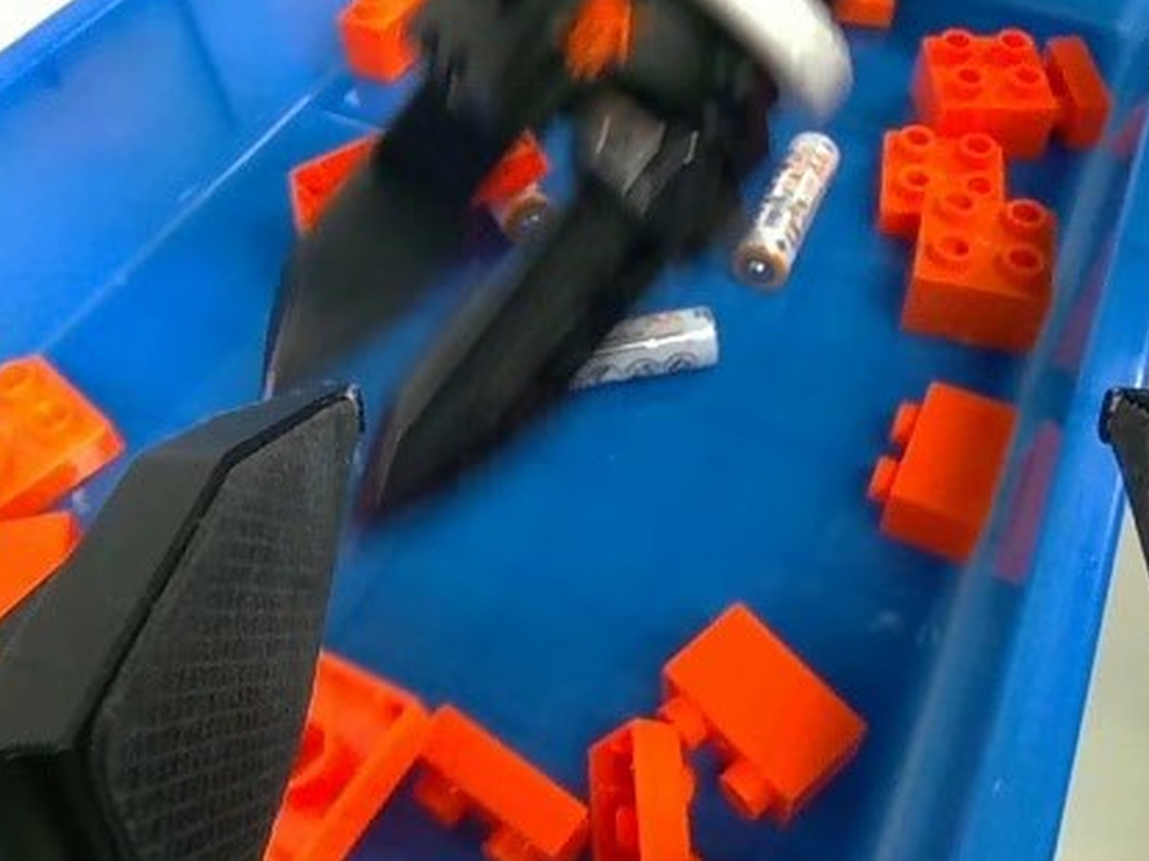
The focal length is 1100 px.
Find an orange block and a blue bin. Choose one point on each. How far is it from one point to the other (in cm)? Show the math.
Orange block: pixel (742, 692), depth ≈ 17.6 cm
Blue bin: pixel (84, 206), depth ≈ 25.4 cm
Difference in the image plane ≈ 17.1 cm
Depth difference = 25.4 − 17.6 = 7.8 cm
Total distance = √(difference in the image plane² + depth difference²) = √(17.1² + 7.8²) = 18.8 cm
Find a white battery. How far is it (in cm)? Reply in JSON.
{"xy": [767, 248], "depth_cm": 24.5}
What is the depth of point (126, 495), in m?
0.074
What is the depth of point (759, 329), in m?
0.254
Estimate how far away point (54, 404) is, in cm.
21.3
